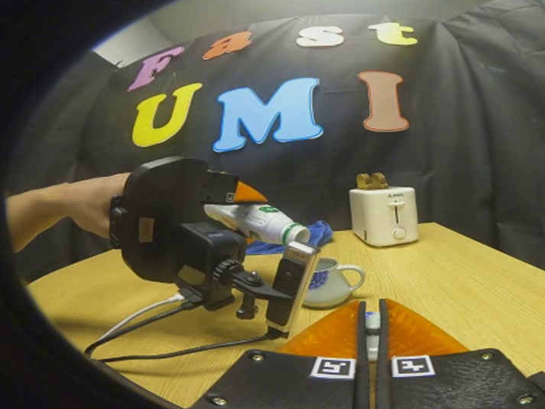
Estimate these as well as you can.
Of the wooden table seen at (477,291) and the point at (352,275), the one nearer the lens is the wooden table seen at (477,291).
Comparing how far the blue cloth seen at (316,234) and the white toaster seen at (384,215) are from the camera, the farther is the blue cloth.
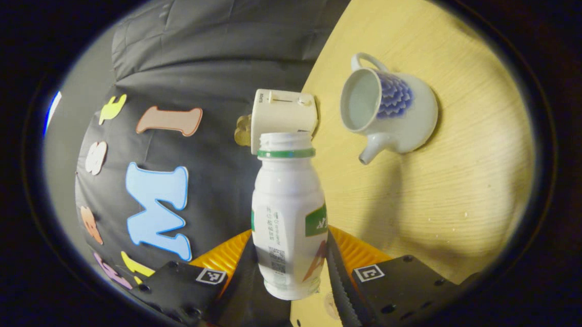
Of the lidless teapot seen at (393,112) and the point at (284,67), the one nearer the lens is the lidless teapot seen at (393,112).
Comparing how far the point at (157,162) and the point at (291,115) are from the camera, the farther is the point at (157,162).
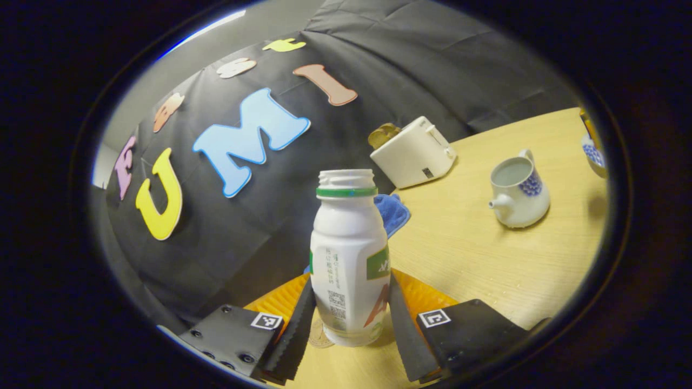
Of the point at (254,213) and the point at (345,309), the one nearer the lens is the point at (345,309).
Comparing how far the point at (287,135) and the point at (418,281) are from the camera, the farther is the point at (287,135).
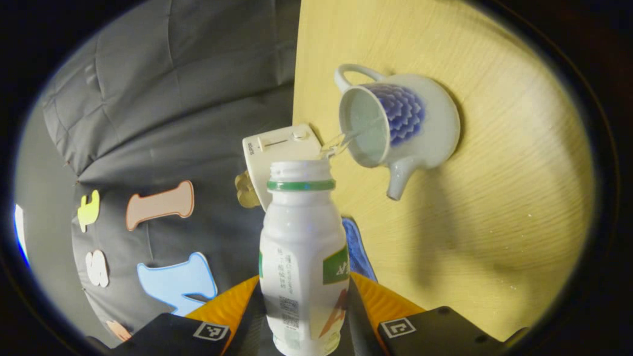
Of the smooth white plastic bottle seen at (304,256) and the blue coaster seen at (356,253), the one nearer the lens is the smooth white plastic bottle.
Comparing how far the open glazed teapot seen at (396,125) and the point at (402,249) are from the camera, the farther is the point at (402,249).
